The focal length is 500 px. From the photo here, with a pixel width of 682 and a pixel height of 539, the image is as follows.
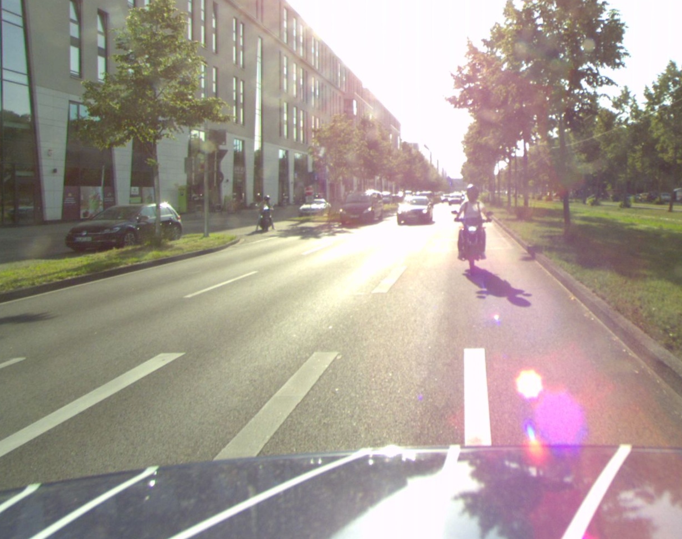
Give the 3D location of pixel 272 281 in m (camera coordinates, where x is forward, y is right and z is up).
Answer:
(10.83, -1.20, -0.18)

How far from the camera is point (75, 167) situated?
32254 millimetres

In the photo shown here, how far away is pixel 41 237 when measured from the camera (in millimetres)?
24725

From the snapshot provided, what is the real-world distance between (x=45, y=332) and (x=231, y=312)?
2.27 meters

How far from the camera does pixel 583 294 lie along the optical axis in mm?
6840

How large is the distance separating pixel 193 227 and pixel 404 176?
3874 cm

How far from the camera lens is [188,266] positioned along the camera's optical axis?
1424 cm

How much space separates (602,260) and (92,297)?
9.90 meters

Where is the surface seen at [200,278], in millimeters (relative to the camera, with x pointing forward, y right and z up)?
(11990, -2805, -117)

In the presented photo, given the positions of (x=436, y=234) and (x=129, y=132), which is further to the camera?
(x=436, y=234)

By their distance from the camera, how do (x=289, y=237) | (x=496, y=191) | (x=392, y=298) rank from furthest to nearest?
(x=496, y=191)
(x=289, y=237)
(x=392, y=298)

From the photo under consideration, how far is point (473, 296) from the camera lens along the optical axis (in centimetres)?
800

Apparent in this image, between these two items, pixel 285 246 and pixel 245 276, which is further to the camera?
pixel 285 246

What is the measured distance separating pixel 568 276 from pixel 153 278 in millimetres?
8730

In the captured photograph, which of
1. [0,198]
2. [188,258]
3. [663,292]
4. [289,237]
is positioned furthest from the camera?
[0,198]

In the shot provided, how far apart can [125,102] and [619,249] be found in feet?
48.0

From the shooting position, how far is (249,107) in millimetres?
52501

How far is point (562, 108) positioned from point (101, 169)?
2434 cm

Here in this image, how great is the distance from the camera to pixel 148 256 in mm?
15354

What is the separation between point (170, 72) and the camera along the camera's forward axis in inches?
591

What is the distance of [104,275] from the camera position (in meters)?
12.3

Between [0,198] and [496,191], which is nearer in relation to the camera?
[0,198]

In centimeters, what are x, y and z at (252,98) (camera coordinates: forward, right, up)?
(5311, -849, 1759)
